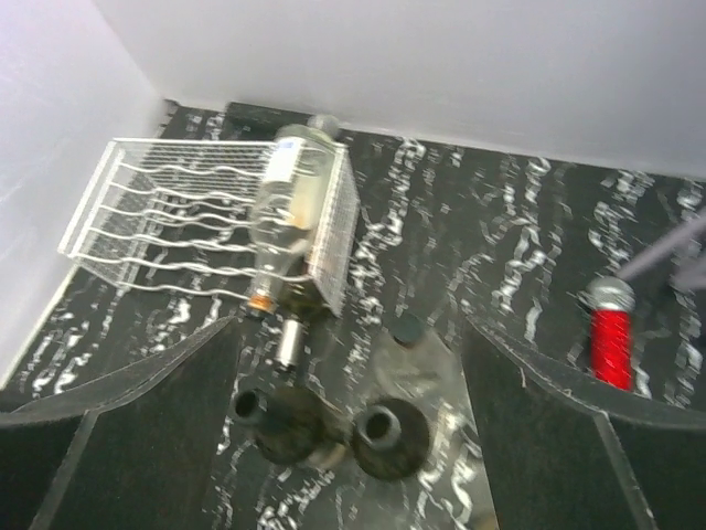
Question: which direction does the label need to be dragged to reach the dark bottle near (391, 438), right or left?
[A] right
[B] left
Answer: A

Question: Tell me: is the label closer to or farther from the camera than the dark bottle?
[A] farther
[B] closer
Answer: A

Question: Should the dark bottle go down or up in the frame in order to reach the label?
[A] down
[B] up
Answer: B

